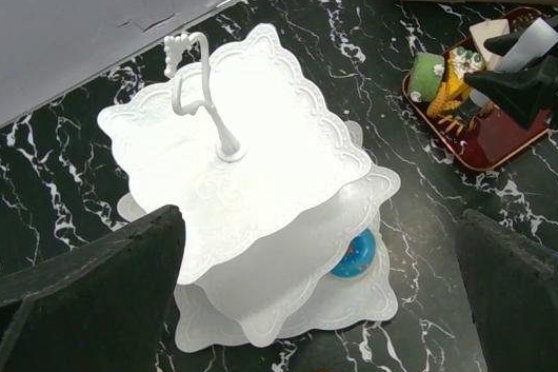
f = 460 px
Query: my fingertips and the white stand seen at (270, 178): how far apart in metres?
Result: Approximately 0.164 m.
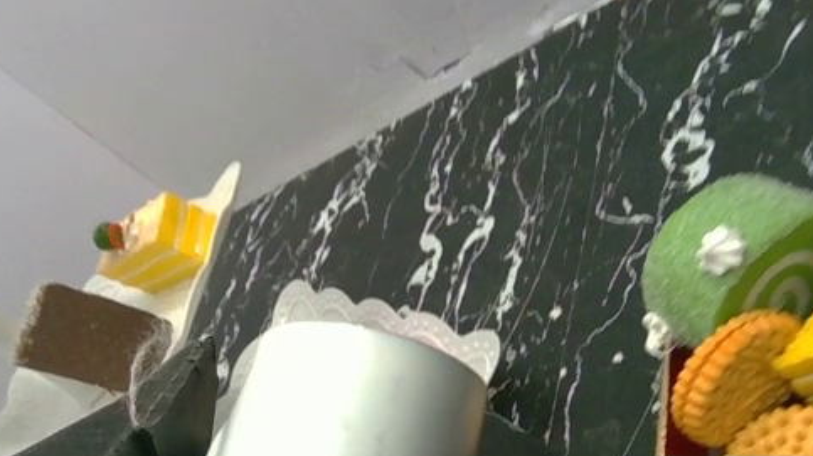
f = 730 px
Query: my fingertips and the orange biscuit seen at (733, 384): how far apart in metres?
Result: Approximately 0.147 m.
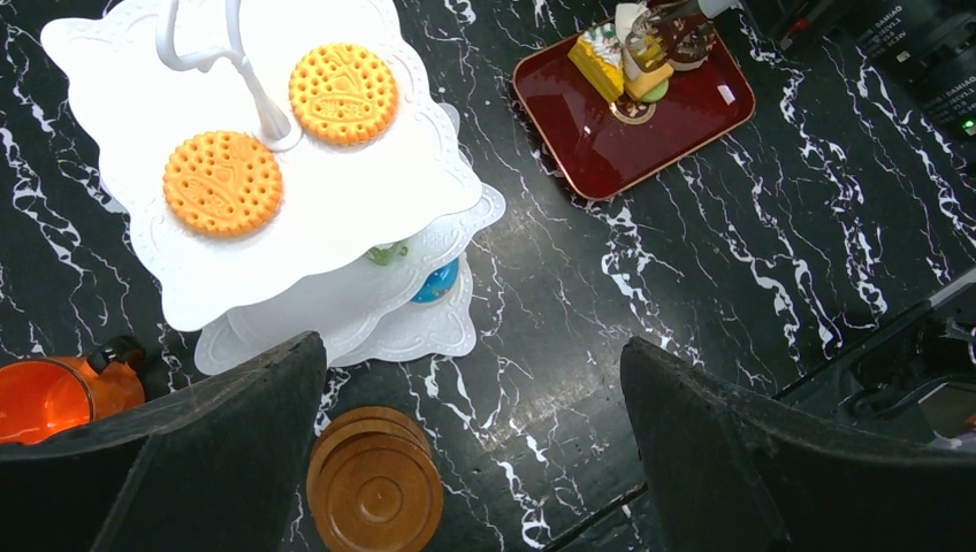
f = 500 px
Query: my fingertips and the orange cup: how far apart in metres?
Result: Approximately 0.444 m.
